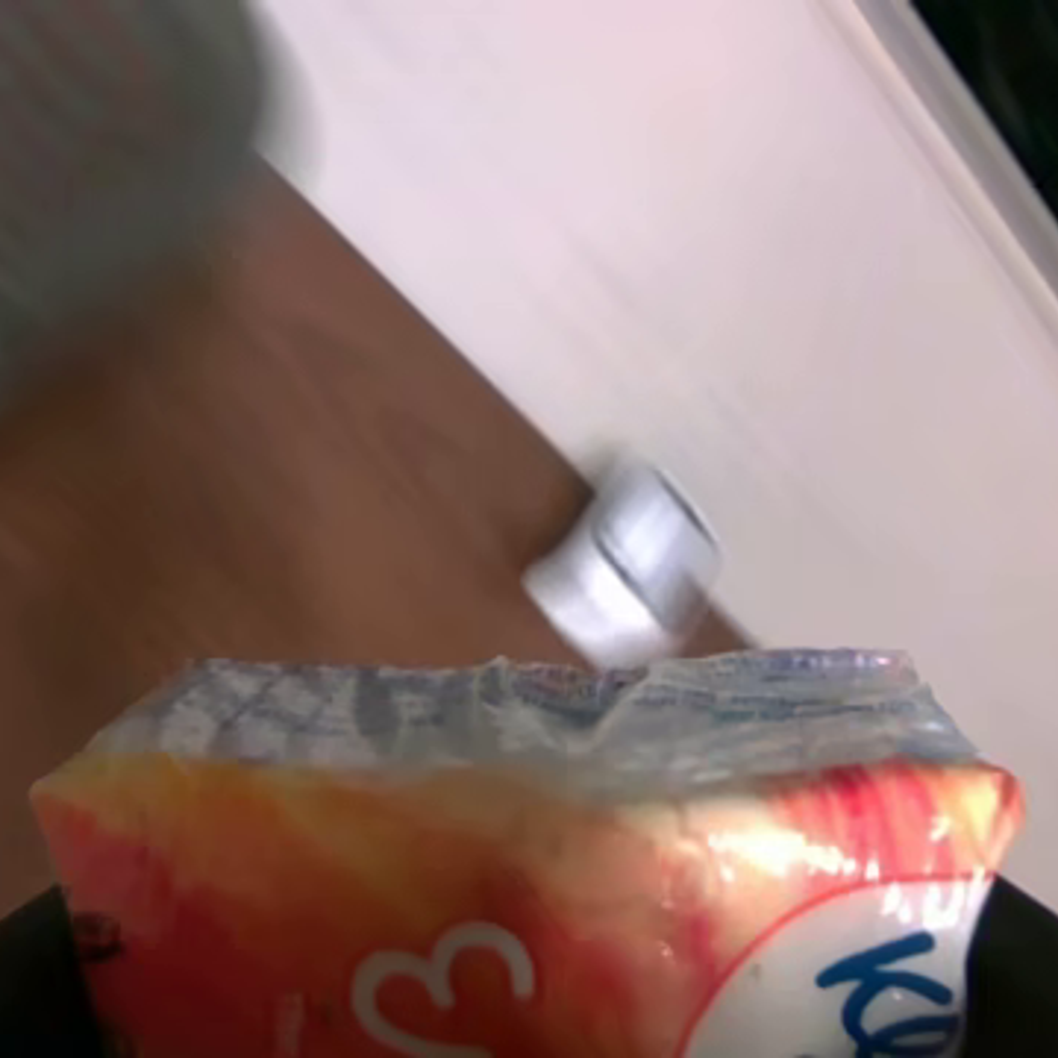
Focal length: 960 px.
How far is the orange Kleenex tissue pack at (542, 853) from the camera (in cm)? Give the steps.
Real size ≈ 6.9 cm
Opposite edges: (54, 853), (1003, 853)
Size in the image = 1003 - 54 = 949 px
Depth = focal length * real size / size in the image = 960 * 6.9 / 949 = 7.0 cm
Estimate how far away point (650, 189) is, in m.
0.60
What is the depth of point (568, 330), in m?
0.69
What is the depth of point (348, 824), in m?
0.07
